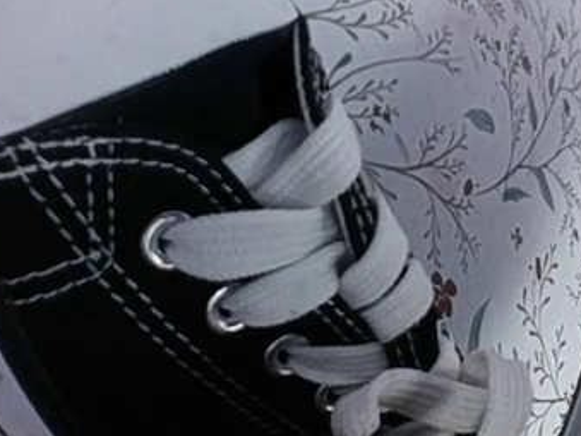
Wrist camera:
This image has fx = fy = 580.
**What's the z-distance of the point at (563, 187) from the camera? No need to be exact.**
about 296 mm

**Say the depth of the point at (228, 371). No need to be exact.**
about 101 mm

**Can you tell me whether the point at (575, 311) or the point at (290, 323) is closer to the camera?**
the point at (290, 323)

